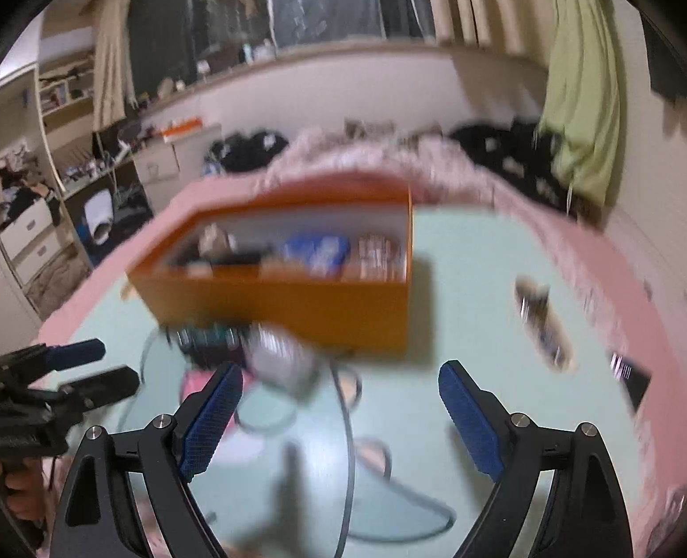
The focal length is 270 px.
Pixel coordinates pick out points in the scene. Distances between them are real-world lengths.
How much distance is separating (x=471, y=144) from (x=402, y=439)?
120.7cm

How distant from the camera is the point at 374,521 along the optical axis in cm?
9.5

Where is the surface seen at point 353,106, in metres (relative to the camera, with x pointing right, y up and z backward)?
(0.049, 0.828, -1.118)

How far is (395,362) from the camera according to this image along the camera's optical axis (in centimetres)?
17.2

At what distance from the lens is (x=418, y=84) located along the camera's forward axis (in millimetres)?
981

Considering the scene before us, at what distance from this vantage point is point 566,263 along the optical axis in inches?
17.03

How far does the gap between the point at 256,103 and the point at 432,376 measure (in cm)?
153.5

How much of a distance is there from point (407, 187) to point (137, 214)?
5.422ft

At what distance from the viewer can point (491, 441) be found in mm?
60

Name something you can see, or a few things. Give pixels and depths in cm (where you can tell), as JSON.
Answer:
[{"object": "dark card", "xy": [631, 378]}, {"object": "box", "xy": [295, 302], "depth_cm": 16.4}, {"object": "bag", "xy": [277, 355], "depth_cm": 15.3}]

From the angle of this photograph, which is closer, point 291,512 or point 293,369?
point 291,512

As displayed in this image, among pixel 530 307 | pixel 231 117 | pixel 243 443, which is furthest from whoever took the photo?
pixel 231 117

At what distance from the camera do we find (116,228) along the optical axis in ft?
3.911

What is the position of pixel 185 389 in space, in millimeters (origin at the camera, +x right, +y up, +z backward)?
(-119, -82, -168)

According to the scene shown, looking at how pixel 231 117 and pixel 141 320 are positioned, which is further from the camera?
pixel 231 117

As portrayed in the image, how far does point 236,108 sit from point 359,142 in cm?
79.2

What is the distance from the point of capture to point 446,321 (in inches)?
7.68

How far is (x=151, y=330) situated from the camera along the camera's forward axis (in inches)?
8.80
